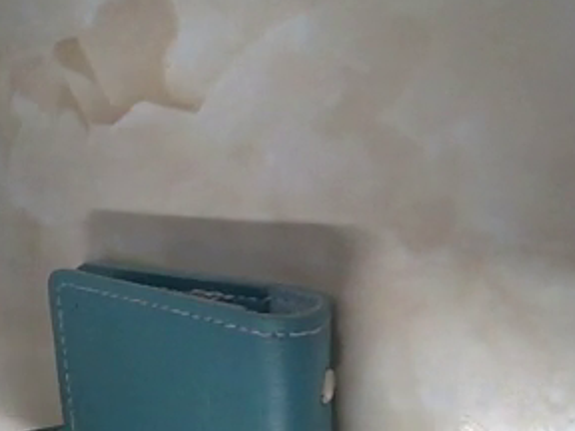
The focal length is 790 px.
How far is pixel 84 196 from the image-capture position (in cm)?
18.8

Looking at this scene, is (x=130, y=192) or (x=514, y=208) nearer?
(x=514, y=208)

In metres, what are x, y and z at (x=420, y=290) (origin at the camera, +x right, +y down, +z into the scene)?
(0.023, 0.013, 0.135)

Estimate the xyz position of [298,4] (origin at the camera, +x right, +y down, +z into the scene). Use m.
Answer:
(0.002, -0.037, 0.142)

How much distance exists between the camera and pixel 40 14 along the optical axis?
0.187m

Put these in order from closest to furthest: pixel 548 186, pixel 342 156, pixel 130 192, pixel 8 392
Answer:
pixel 548 186 < pixel 342 156 < pixel 130 192 < pixel 8 392

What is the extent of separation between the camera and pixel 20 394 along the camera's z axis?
0.220 m

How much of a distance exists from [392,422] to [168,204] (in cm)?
6.7

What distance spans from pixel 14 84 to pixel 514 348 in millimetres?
137

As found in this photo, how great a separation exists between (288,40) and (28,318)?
113 mm

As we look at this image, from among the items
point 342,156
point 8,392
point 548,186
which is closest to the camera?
point 548,186

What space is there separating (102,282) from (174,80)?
0.143ft

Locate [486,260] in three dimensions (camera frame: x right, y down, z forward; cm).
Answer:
(3.2, 0.7, 12.7)

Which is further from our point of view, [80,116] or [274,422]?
[80,116]

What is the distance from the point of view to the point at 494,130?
0.404 feet

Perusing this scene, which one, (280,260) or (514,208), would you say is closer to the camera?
(514,208)

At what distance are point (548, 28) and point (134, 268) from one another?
10.5 centimetres

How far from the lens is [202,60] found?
0.518 ft

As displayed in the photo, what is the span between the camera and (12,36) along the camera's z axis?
0.195 metres

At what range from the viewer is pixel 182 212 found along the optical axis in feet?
0.552

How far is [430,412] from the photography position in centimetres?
13.7

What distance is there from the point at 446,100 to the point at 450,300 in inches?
1.29

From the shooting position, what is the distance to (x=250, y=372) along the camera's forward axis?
13.4 cm
